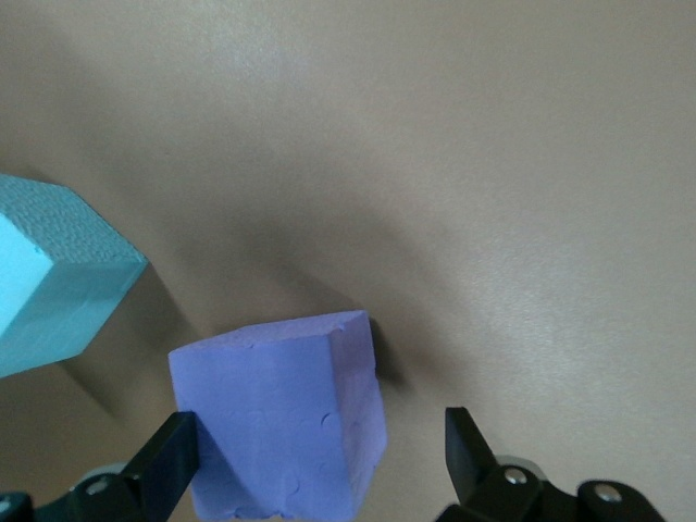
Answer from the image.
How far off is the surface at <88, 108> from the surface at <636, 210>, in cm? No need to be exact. 26cm
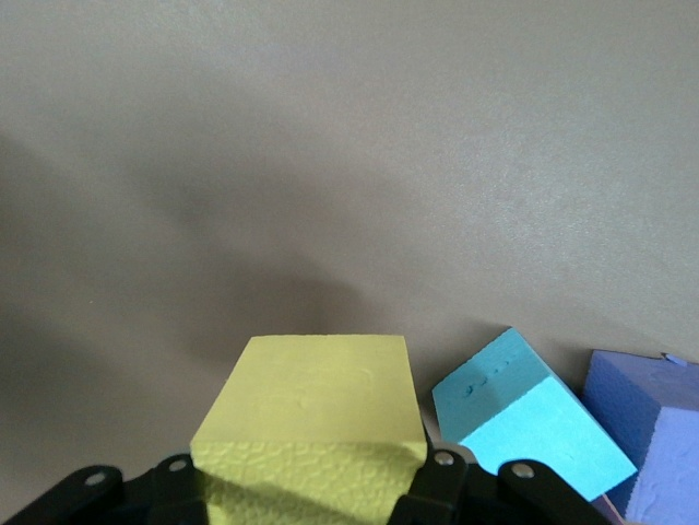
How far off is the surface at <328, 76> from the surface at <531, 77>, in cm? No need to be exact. 10cm
